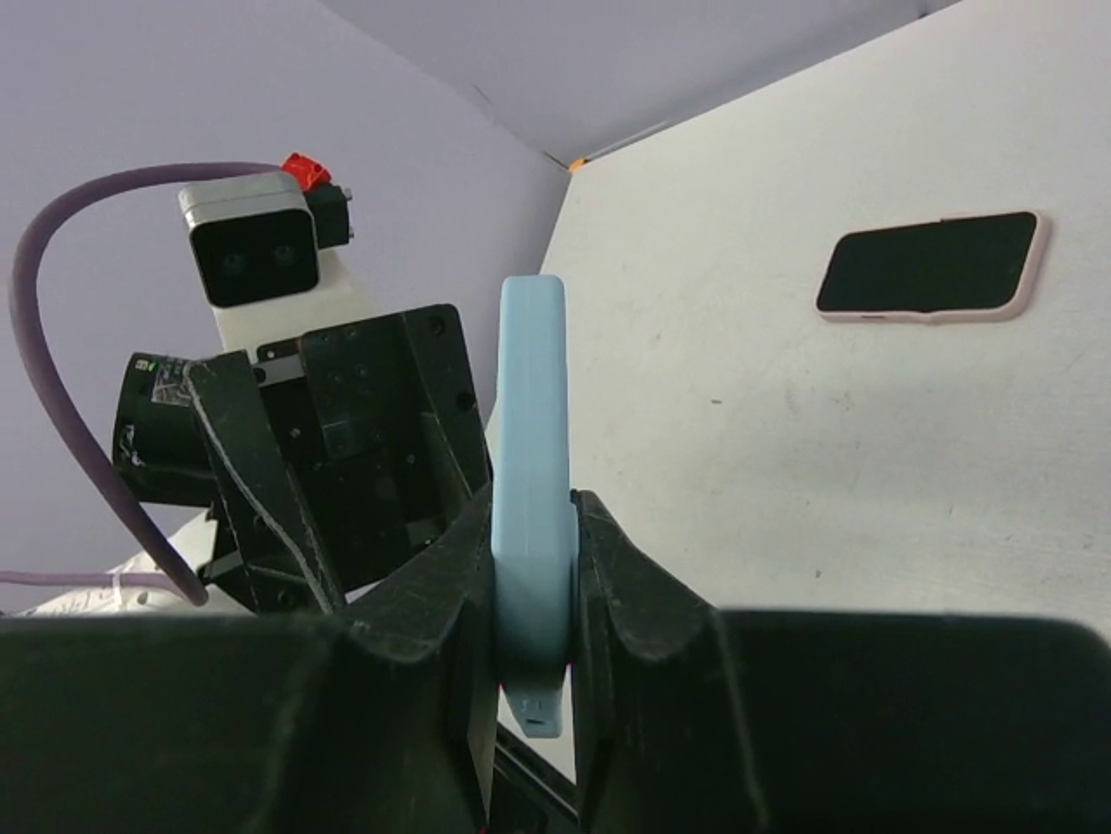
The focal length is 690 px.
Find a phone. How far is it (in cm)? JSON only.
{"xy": [966, 268], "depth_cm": 44.7}
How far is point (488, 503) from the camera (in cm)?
12.9
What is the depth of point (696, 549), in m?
0.557
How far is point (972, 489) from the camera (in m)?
0.404
